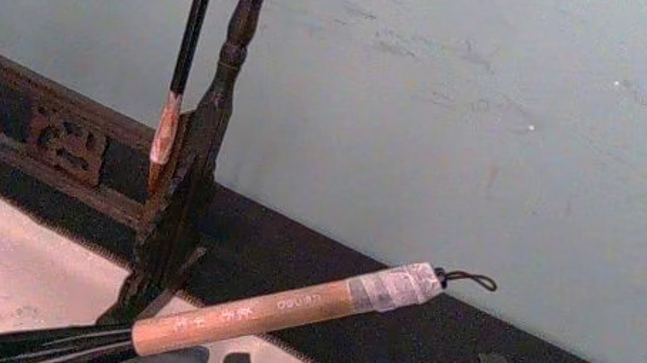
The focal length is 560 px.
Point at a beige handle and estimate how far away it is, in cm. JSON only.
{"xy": [409, 285], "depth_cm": 20.2}
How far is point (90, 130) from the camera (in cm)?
29.9
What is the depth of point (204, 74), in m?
0.47
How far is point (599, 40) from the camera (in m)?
0.38
